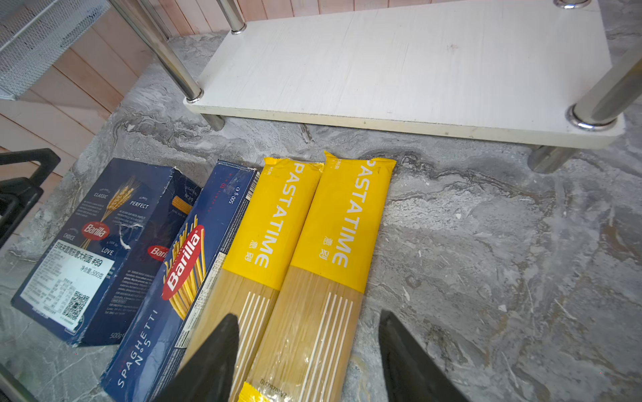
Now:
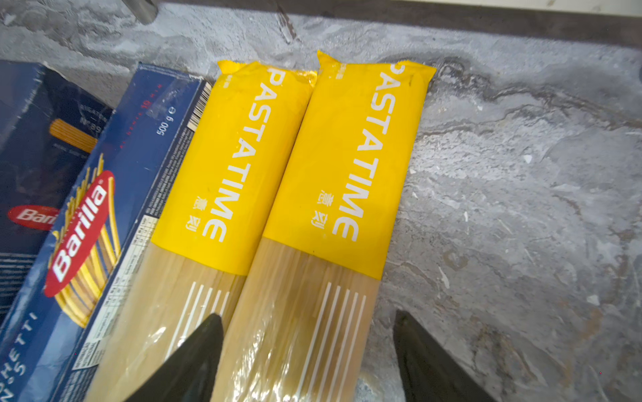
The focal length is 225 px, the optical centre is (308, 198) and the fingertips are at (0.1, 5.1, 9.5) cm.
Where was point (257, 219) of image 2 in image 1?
[287, 254]
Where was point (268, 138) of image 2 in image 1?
[294, 205]
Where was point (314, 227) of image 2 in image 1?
[321, 258]
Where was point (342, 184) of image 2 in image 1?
[337, 232]
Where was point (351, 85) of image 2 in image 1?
[343, 173]
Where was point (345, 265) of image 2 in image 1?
[340, 282]
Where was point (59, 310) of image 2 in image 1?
[171, 308]
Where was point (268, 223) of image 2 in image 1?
[293, 256]
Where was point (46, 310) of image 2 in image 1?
[163, 308]
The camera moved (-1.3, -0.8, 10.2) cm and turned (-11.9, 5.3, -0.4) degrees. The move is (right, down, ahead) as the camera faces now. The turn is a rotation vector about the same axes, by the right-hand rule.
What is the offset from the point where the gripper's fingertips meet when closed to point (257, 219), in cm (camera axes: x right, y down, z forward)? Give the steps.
Match in image 1: (287, 254)
Lens distortion: small, but non-square pixels can throw off triangulation
Depth ~ 15.5 cm
Right of the camera = (x - centre x) * depth / focal length = (257 - 308) * 15.5 / 225 = -3.5 cm
Down from the camera = (y - centre y) * depth / focal length = (219 - 198) * 15.5 / 225 = 1.4 cm
From the fingertips = (right, down, depth) - fingertips = (-3.5, 1.4, 15.5) - (0.1, 5.1, 9.5) = (-3.6, -3.7, 6.0) cm
Between the fingers? no
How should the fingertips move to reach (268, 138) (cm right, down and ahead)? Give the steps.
Match in image 1: (294, 205)
Lens distortion: small, but non-square pixels can throw off triangulation
Depth ~ 16.3 cm
Right of the camera ~ -2.9 cm
Down from the camera ~ -4.1 cm
From the fingertips = (right, down, depth) - fingertips = (-2.9, -4.1, 16.3) - (0.1, 5.1, 9.5) = (-3.0, -9.2, 6.8) cm
Between the fingers? no
